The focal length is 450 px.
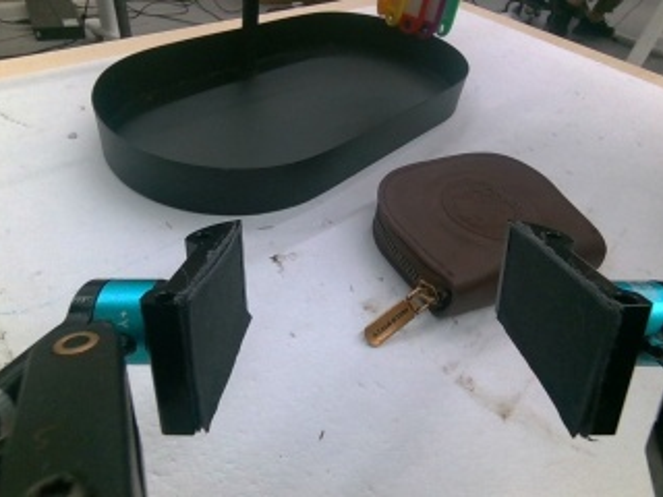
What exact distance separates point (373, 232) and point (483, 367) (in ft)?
0.281

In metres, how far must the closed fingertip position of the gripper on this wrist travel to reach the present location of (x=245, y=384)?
0.084

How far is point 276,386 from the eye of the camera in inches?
6.79

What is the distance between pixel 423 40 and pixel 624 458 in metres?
0.351

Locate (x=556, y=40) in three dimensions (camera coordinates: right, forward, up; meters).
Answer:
(0.294, 0.582, 0.272)

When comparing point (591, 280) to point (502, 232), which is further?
point (502, 232)

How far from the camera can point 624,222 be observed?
0.283 m

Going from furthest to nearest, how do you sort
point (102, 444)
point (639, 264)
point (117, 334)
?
point (639, 264)
point (117, 334)
point (102, 444)

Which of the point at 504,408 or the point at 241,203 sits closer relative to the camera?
the point at 504,408

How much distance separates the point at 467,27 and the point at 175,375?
560 mm

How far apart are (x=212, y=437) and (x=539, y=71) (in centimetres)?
46.5

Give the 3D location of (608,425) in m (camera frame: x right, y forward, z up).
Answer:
(0.046, 0.075, -0.030)

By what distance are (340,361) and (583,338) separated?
120 millimetres

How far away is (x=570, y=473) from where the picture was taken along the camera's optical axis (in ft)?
0.537

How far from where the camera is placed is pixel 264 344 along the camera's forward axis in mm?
185

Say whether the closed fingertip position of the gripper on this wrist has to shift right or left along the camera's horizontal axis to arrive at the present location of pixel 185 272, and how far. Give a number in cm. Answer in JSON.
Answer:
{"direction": "left", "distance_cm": 3.8}

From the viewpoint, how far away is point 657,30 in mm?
2189

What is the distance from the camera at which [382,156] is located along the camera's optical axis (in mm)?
294

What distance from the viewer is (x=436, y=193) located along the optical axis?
23.0cm

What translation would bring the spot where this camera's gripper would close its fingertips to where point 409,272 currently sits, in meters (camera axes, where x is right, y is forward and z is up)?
(0.026, 0.098, -0.004)

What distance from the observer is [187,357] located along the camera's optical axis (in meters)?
0.078

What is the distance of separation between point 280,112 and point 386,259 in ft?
0.497

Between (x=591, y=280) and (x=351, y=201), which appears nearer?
(x=591, y=280)

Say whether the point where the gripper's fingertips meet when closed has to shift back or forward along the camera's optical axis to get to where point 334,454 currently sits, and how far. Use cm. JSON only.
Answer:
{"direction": "forward", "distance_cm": 4.4}

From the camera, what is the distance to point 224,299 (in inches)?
3.71

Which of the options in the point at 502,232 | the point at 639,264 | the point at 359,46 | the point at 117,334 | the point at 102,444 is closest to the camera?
the point at 102,444

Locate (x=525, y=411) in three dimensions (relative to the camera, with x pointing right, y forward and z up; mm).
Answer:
(78, 179, -65)
